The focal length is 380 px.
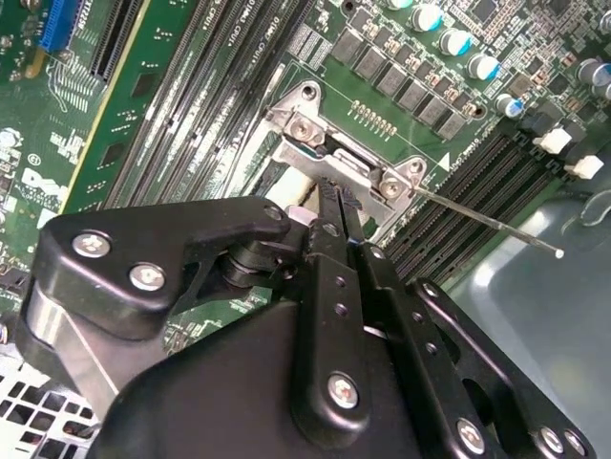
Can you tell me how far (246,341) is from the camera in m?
0.069

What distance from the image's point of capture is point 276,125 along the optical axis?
0.499ft

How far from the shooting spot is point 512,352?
0.156 m

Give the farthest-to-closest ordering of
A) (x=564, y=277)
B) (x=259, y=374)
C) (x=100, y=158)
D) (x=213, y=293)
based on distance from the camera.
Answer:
1. (x=564, y=277)
2. (x=100, y=158)
3. (x=213, y=293)
4. (x=259, y=374)

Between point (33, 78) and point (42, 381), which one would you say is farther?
point (42, 381)

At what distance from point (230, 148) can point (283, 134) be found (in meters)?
0.023

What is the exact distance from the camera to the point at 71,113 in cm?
15.0

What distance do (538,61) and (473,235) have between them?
0.077 m

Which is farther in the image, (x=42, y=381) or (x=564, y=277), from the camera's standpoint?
(x=42, y=381)

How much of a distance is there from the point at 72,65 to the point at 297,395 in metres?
0.147

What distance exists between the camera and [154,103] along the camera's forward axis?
146 millimetres

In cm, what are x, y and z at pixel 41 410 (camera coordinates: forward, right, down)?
(23.7, -16.6, 11.6)

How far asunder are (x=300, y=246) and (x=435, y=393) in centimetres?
5.8

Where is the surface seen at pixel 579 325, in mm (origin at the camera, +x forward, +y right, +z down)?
(140, 104, 37)

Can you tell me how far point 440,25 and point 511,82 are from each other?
3.8 cm

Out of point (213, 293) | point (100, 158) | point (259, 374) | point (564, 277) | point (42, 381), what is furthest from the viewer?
point (42, 381)

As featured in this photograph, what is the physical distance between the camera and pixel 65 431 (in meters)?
0.236

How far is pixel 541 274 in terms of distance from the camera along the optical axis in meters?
0.165

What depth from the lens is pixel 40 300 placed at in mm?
66

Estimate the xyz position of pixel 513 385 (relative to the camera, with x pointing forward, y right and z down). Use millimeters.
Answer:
(91, 51, 38)

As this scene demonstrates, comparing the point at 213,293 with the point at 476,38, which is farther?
the point at 476,38

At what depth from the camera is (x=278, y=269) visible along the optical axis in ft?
0.369
